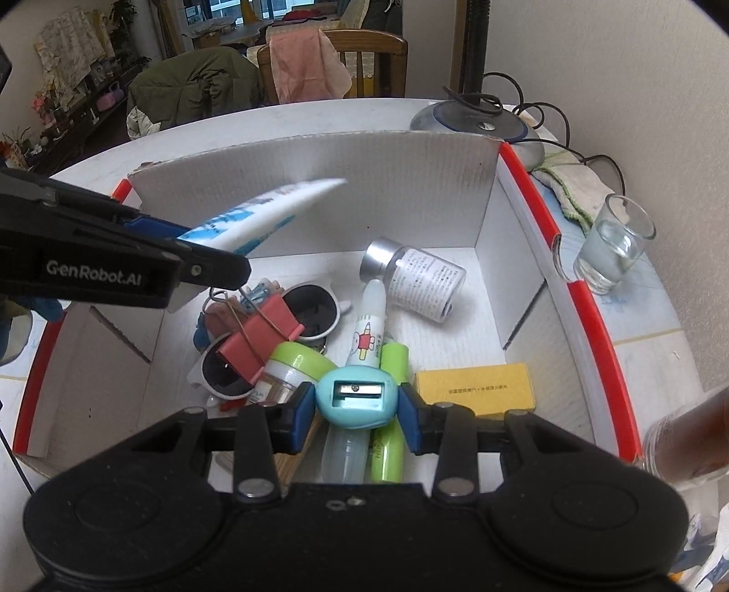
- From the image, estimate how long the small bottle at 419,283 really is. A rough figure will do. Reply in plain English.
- Roughly 7 cm.
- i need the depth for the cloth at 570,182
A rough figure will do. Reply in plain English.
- It's 32 cm away.
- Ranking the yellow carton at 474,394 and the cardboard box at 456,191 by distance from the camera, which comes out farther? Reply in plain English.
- The cardboard box lies farther out.
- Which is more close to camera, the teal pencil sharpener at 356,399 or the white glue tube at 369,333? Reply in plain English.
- Closer: the teal pencil sharpener
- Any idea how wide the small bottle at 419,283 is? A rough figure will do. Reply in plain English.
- Around 4 cm, I'd say.
